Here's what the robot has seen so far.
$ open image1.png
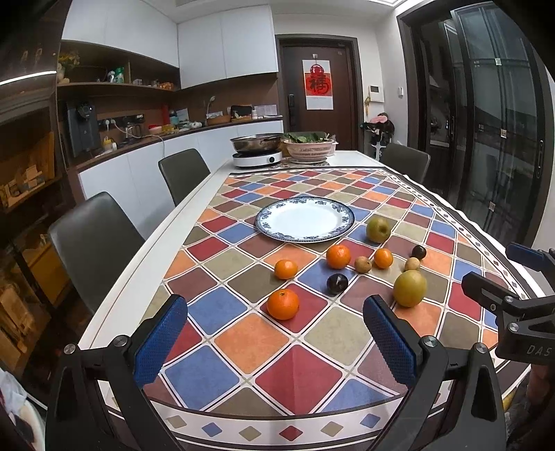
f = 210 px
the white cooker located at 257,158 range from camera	36.6 in
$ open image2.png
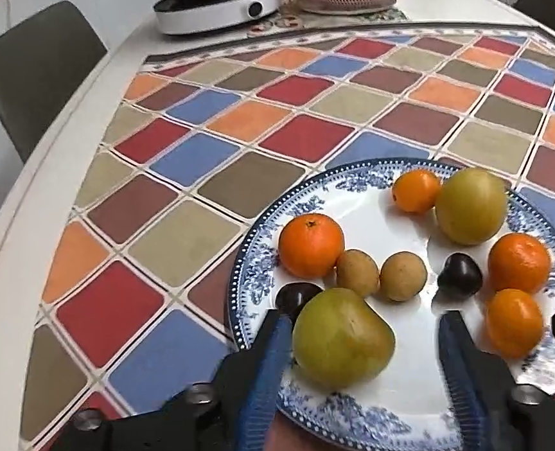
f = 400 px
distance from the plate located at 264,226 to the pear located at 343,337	4.6 in
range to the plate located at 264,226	10.5 in
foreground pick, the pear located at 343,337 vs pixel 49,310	The pear located at 343,337
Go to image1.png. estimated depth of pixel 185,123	79.9 in
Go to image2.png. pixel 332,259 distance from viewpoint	9.0 in
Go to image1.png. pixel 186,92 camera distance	71.4 in
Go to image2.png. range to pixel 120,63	24.7 in
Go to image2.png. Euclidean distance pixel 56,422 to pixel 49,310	3.6 in
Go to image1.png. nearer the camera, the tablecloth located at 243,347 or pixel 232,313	The tablecloth located at 243,347
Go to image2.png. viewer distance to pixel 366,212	10.7 in
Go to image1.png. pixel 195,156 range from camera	43.3 in
